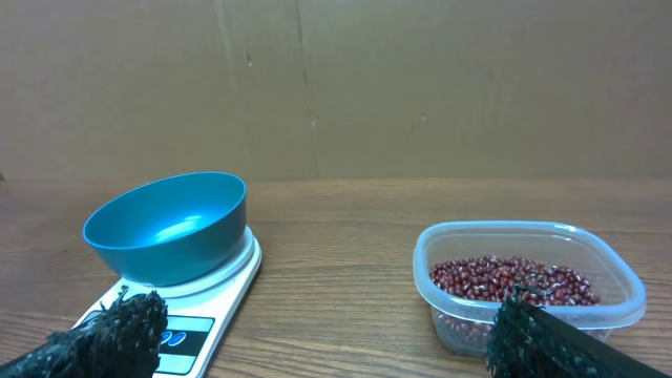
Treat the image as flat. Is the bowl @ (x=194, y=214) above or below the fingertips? above
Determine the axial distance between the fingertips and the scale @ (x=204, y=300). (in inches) 7.5 in
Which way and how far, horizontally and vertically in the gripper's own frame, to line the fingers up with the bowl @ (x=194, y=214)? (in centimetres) left by 18.4 cm, down by 14.8 cm
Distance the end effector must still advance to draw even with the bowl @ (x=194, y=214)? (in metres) 0.319 m
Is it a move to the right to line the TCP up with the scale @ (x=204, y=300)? nope
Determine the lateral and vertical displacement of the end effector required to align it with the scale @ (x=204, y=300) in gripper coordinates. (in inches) left by 5.2 in, down by 6.9 in
